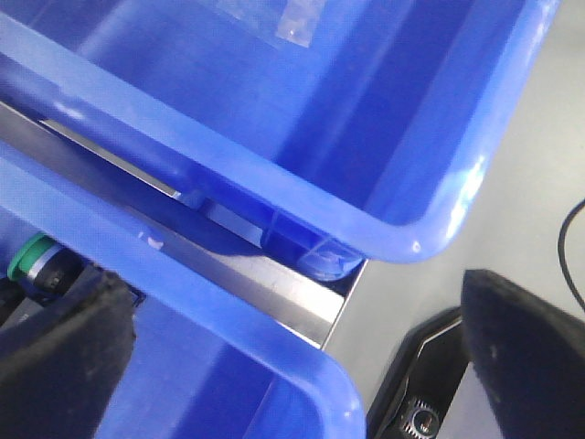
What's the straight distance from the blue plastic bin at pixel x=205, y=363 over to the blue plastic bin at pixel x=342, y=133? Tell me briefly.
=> Looks like 19.8 cm.
